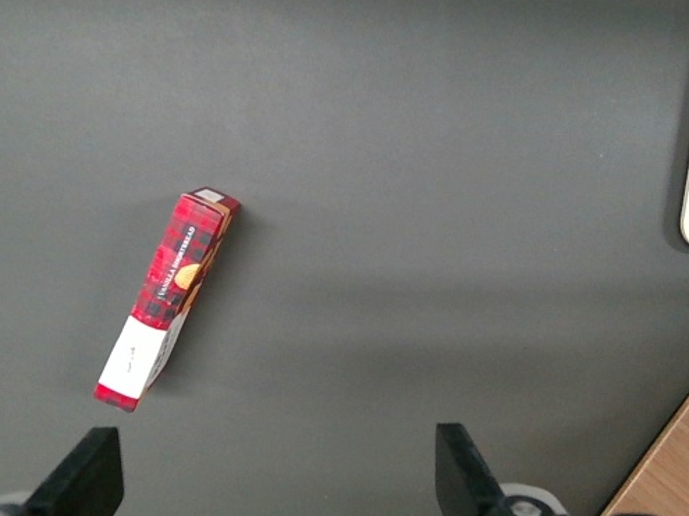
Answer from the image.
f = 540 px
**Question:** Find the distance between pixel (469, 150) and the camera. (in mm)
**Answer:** About 555 millimetres

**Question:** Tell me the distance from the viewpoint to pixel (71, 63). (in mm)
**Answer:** About 511 millimetres

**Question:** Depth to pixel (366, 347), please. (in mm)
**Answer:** About 589 millimetres

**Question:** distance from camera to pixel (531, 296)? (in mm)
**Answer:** About 589 millimetres

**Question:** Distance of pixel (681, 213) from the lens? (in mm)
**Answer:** About 584 millimetres

